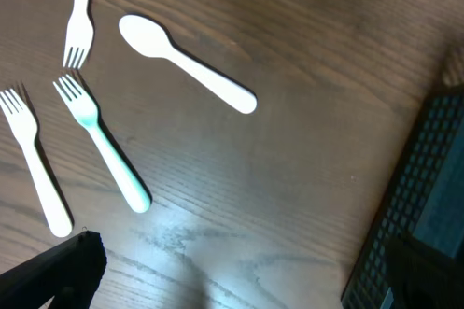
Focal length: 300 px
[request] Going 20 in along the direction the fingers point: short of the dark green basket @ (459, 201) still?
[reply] no
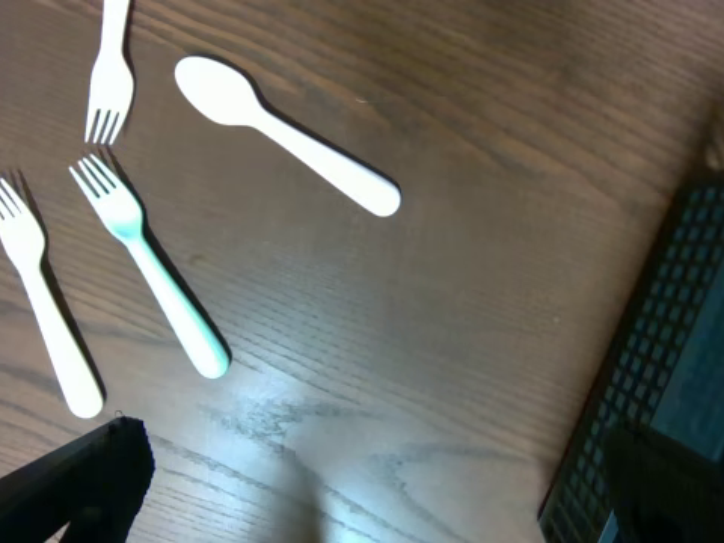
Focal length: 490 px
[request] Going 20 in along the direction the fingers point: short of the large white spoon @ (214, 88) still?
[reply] no
